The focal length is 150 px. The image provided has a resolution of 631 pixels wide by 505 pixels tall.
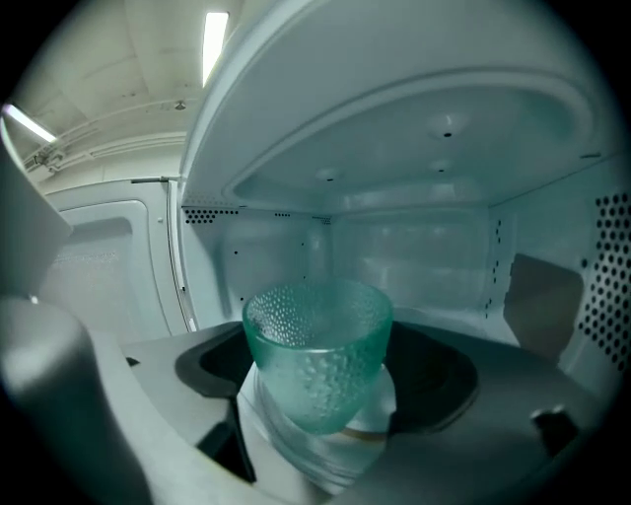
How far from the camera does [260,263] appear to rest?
197 mm

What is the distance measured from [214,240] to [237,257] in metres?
0.04

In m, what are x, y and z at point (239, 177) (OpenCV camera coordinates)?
(-0.049, -0.047, 0.083)

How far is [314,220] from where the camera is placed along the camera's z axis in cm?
27.6

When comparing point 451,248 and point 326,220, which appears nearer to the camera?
point 451,248

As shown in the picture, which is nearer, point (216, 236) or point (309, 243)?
point (216, 236)

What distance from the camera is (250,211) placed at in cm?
17.6

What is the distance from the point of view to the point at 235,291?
165 mm

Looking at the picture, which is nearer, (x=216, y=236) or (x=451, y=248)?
(x=216, y=236)

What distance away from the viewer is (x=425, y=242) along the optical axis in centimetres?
20.3

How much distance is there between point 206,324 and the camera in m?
0.13

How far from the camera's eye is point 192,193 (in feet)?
0.31

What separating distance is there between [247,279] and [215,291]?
45 millimetres

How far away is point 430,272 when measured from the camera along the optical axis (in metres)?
0.20

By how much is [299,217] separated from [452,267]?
256 millimetres

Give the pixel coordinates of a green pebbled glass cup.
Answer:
[317, 344]

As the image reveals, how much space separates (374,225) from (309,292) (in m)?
0.21

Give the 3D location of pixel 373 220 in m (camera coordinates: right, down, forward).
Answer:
(0.103, -0.055, 0.254)
